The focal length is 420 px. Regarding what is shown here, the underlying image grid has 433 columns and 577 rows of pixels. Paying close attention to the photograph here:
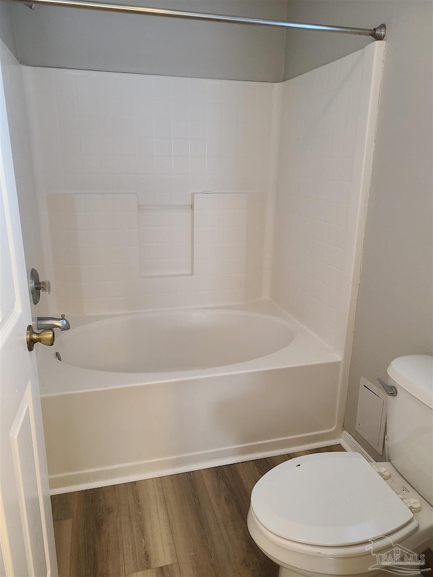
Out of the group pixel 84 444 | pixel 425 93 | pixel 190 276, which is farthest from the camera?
pixel 190 276

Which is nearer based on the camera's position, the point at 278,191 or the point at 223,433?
the point at 223,433

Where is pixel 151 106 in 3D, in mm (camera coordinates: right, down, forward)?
(-364, -1014, 2332)

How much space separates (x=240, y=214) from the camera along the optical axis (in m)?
2.62

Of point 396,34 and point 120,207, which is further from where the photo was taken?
point 120,207

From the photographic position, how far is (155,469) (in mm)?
1896

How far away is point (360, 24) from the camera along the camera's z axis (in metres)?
1.75

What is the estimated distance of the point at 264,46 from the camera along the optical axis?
2412 millimetres

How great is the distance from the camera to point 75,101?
2221 millimetres

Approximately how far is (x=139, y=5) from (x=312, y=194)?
4.40ft

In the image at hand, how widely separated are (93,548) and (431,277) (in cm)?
156

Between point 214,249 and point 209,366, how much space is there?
29.2 inches

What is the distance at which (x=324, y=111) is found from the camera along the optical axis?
80.4 inches

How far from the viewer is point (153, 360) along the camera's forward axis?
2559mm

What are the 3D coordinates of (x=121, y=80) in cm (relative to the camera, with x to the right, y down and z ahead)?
(-51, -112, 225)

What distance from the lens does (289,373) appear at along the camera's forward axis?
196 centimetres

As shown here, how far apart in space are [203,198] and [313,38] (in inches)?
39.6

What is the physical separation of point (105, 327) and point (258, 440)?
3.52 feet

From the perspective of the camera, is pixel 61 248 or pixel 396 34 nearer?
pixel 396 34

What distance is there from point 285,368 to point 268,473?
0.64 metres

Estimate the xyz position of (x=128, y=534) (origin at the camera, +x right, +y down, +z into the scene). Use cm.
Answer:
(-34, 94, 160)

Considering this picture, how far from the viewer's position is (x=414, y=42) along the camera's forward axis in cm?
147

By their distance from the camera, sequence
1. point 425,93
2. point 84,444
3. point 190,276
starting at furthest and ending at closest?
point 190,276
point 84,444
point 425,93
